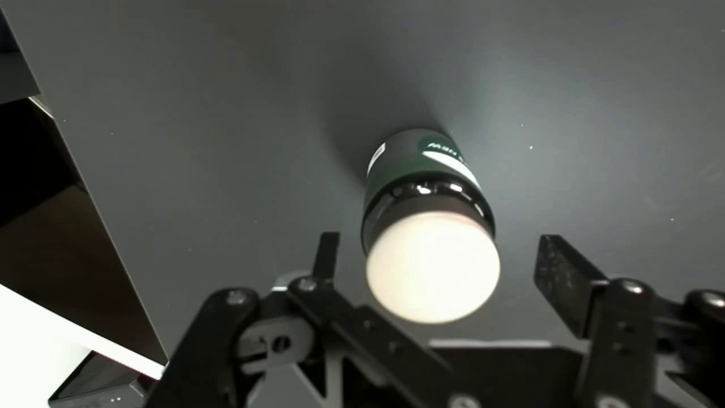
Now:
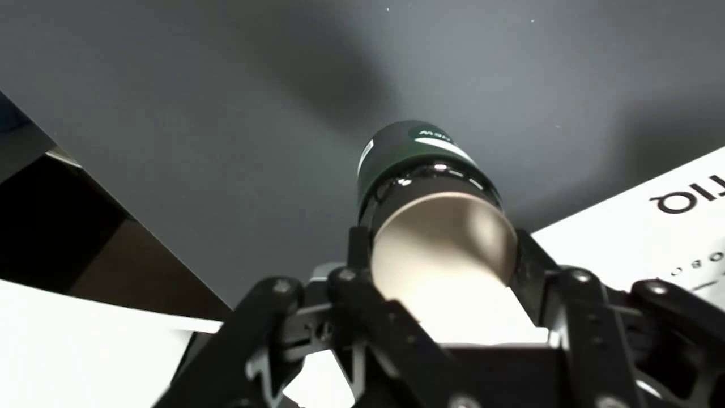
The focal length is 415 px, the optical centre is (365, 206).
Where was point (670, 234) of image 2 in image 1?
out of view
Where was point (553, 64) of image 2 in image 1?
[672, 270]
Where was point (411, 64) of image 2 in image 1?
[528, 212]
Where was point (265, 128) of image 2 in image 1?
[330, 213]
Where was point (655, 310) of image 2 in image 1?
on the gripper
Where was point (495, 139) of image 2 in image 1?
hidden
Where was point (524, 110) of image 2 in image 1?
hidden
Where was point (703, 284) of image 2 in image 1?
out of view
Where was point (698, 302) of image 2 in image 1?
on the gripper
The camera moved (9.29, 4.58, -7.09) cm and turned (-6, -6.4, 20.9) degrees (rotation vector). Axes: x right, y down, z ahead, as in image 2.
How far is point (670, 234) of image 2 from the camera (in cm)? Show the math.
Same point in image 1: out of view, so can't triangulate
Depth by eye ≈ 34.9 cm
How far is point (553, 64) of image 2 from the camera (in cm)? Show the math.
Same point in image 1: (672, 270)
Lens distortion: small
With the camera's turn undone = (672, 270) rotated by (6, 6.4, -20.9) degrees = (746, 97)
Disparity in x = 746 - 553 = 193 px
Pixels from centre = 746 - 365 = 381 px
Depth = (focal length × move right - pixels from centre × move ahead) / disparity = (415 × 9.29 - 381 × (-7.09)) / 193 = (3855.35 - (-2701.29)) / 193 = 6556.64 / 193 = 34.0 cm
